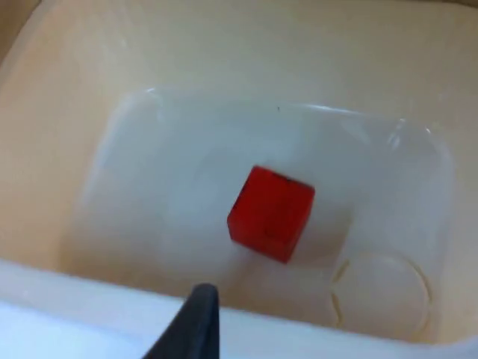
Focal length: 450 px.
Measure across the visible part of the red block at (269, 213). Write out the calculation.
True size ~ 6.4 cm
Opposite edges: (254, 250), (286, 176)
Apparent size = sqrt((286 - 254)**2 + (250 - 176)**2) = 81 px
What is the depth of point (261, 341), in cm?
19.5
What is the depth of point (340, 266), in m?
0.35
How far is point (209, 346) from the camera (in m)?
0.09
